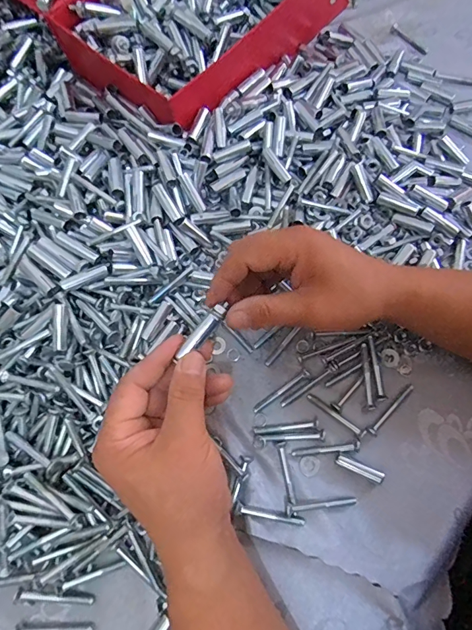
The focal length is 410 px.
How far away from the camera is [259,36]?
0.437 metres

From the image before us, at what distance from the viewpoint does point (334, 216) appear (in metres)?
0.393

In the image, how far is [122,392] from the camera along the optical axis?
274mm

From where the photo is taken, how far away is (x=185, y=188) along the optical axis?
392 millimetres

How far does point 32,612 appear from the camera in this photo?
332 mm

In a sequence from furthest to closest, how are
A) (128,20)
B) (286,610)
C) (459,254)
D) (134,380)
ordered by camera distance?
1. (128,20)
2. (459,254)
3. (286,610)
4. (134,380)

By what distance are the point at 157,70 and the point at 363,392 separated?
0.384 meters

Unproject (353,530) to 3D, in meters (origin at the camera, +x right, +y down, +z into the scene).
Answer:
(0.092, 0.168, 0.320)

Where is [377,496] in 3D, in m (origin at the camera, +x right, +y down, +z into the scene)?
(0.114, 0.145, 0.326)

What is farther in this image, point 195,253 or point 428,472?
point 195,253

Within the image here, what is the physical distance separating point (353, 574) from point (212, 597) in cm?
12.1

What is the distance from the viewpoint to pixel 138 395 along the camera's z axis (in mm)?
277

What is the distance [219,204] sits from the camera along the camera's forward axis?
1.378 ft

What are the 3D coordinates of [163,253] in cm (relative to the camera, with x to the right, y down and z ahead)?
(-6.5, -5.7, 37.7)

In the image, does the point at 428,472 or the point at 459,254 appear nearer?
the point at 428,472

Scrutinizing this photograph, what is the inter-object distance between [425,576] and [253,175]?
1.236ft

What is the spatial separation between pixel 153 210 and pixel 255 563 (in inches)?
12.34

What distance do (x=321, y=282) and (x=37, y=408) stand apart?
0.262 m

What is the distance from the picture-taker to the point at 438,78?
43.8 cm

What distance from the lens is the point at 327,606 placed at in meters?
0.309

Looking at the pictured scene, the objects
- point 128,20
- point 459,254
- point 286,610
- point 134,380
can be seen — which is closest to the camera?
point 134,380

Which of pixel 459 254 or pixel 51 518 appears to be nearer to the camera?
pixel 51 518

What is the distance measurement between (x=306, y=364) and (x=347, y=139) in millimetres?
227
